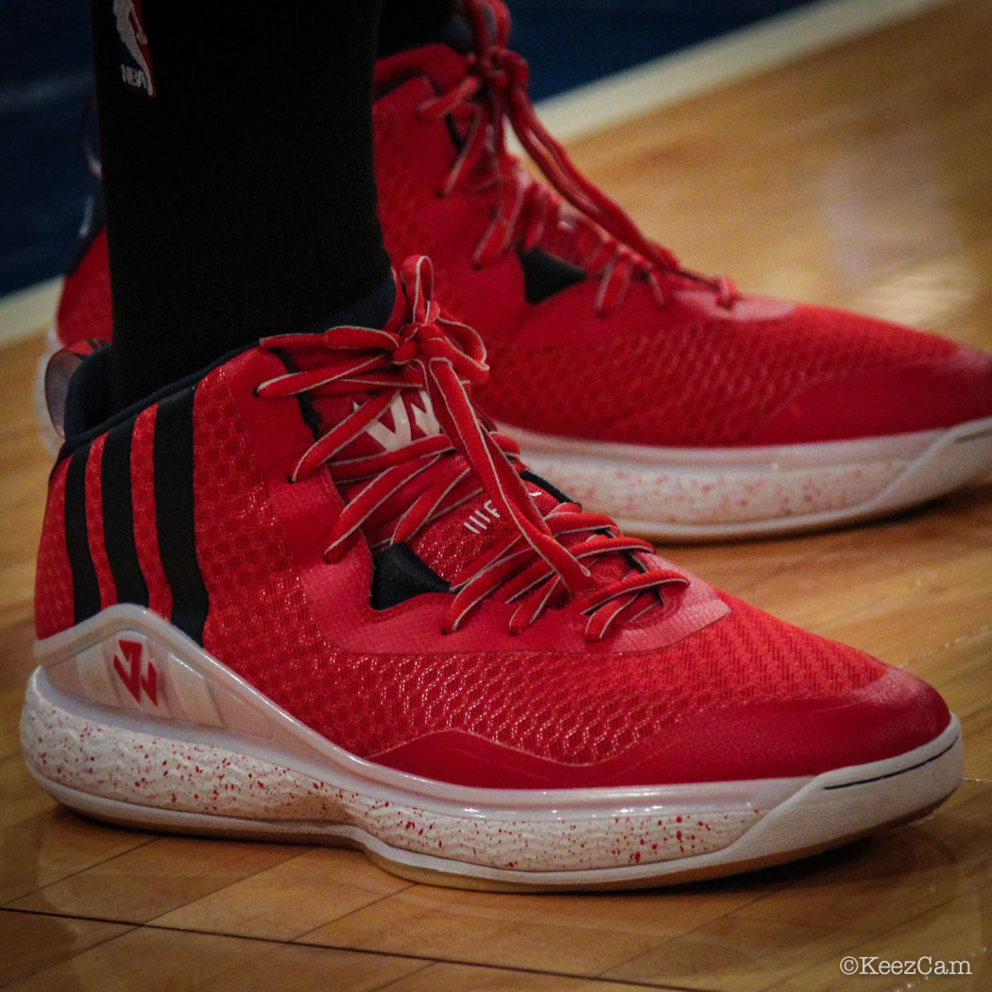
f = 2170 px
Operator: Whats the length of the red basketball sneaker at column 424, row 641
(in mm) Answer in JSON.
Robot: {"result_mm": 296}
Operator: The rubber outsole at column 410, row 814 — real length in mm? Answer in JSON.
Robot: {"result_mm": 285}
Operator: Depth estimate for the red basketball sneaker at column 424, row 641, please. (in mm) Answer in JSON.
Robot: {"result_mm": 681}
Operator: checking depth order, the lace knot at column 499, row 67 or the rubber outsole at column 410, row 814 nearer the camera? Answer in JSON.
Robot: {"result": "rubber outsole"}
